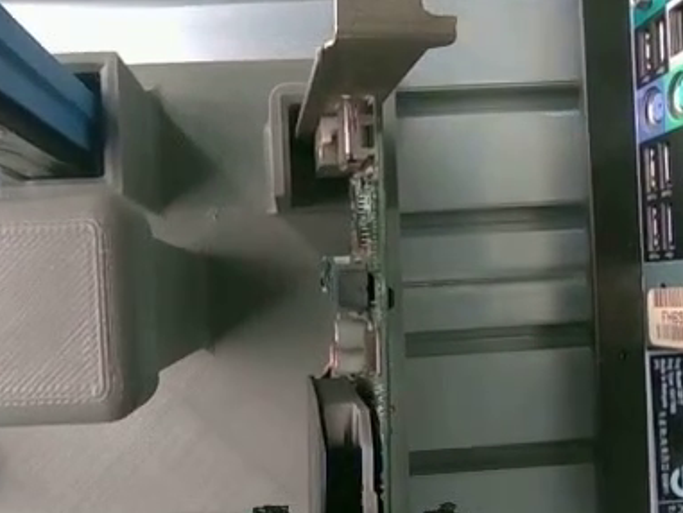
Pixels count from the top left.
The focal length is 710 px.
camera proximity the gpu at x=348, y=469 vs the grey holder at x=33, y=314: The grey holder.
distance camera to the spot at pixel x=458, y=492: 23.2 centimetres.
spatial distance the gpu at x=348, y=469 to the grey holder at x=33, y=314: 8.6 centimetres.
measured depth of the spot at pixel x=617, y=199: 22.3 centimetres.
